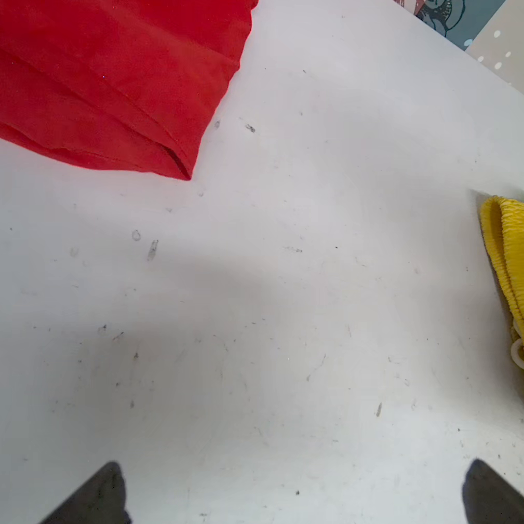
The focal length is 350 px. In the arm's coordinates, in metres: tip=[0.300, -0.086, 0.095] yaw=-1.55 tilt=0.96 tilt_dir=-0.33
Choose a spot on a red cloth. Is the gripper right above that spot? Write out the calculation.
Red cloth: pixel (88, 66)
Spot straight below the gripper: (207, 462)
Gap right in the image ~ -0.081 m
Gap up in the image ~ 0.161 m
Image right, in the arm's axes = (cos(yaw), sin(yaw)) = (cos(-1.55), sin(-1.55)) = (0.021, -1.000)
Image up, in the arm's axes = (-sin(yaw), cos(yaw)) = (1.000, 0.021)
Move = gap right * image right + gap up * image up = -0.081 * (0.021, -1.000) + 0.161 * (1.000, 0.021) = (0.159, 0.084) m
Target = tip + move = (0.300, -0.086) + (0.159, 0.084) = (0.459, -0.002) m
Length of the move = sqrt(0.159**2 + 0.084**2) = 0.180 m
Lined up (within 0.02 m)? 0.180 >= 0.02, so no
